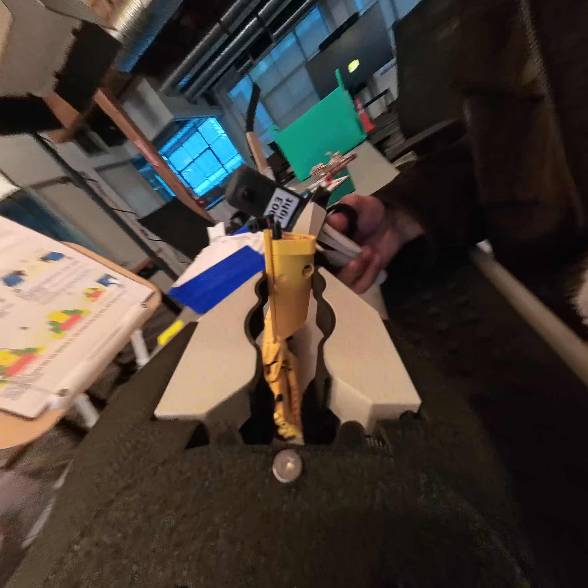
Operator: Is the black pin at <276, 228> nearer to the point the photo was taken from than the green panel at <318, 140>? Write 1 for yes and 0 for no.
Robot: 1
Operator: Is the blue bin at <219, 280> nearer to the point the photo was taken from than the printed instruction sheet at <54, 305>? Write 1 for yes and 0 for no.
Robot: 0
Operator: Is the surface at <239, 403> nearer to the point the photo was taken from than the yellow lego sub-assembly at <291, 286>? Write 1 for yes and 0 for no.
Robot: 1
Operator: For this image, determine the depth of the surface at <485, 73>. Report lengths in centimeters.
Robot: 19.6 centimeters
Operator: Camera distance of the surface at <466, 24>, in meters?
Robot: 0.194 meters
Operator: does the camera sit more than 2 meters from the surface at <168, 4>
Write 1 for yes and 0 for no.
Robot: 1
